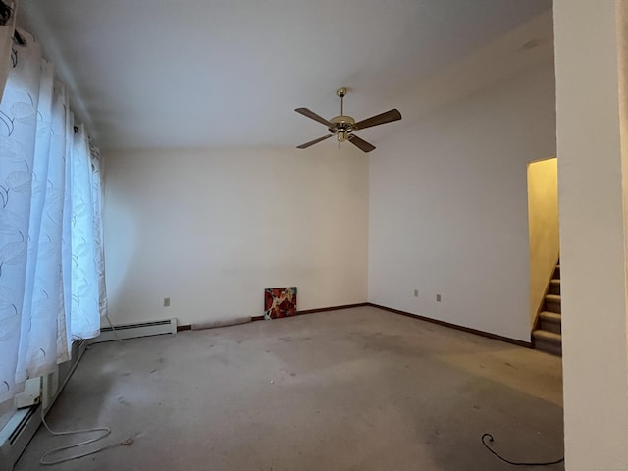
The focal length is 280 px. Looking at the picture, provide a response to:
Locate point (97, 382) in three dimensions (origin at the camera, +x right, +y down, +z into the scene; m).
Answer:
(-1.83, 1.24, 2.37)

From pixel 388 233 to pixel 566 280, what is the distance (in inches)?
171

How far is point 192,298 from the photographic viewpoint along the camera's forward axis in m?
3.96

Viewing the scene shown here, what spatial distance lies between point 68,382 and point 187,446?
1565 millimetres

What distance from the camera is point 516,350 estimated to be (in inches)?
118

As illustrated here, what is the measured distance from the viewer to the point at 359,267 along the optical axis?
207 inches

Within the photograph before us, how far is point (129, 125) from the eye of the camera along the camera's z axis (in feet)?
9.71

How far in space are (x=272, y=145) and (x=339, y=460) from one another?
3.99 m

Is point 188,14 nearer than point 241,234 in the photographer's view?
Yes

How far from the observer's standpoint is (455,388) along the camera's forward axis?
2.21 m

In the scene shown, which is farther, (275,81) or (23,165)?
(275,81)

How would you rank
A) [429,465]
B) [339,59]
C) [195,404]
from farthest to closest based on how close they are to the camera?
[339,59]
[195,404]
[429,465]

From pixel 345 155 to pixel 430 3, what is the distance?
127 inches

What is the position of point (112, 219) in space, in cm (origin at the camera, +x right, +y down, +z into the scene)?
(-259, -21, 360)

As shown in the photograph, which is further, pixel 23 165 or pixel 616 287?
pixel 23 165

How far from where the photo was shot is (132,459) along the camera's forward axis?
1.48 metres

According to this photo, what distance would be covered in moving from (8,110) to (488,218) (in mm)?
4229

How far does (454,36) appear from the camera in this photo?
7.70ft

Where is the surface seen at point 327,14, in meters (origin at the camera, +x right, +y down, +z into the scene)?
(0.09, -1.47, 1.86)

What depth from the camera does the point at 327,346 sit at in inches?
124

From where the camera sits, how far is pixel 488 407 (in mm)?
1941

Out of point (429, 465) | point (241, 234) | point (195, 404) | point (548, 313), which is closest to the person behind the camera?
point (429, 465)

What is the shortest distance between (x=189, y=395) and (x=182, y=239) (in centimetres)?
235
